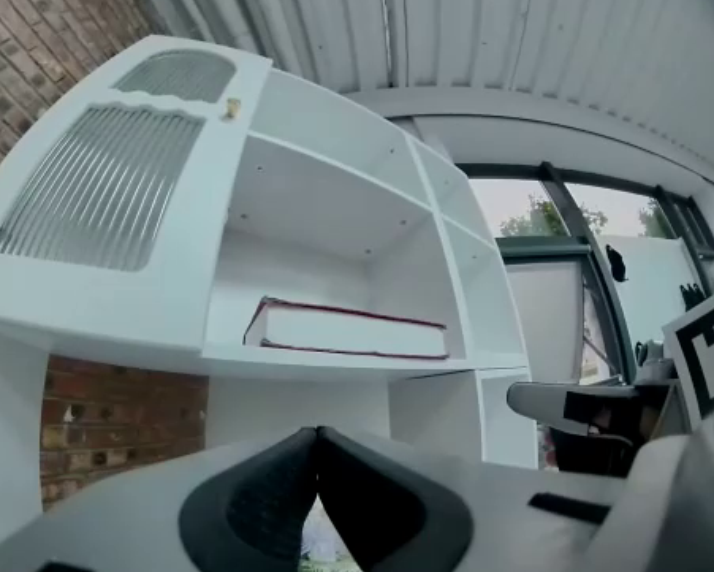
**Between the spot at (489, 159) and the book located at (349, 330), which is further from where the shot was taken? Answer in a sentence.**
Depth comparison of the book located at (349, 330) and the spot at (489, 159): the farther is the spot at (489, 159).

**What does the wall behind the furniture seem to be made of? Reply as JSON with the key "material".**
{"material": "brick"}

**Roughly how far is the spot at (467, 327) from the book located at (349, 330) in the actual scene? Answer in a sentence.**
The 3D distance between the spot at (467, 327) and the book located at (349, 330) comes to 26cm.

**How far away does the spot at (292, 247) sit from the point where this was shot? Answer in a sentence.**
The distance between the lens and the spot at (292, 247) is 57cm.

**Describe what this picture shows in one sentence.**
A gripper with dark fingertips faces a white shelving unit with a thick book lying on one shelf, in a room with brick walls and dark-framed windows.

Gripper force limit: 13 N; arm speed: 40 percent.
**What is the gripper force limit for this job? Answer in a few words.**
13 N

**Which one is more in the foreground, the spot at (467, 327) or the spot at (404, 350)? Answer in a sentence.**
Comparing how far the spot at (467, 327) and the spot at (404, 350) are from the camera, the nearer is the spot at (404, 350).

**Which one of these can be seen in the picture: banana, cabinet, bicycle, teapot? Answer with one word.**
Cabinet

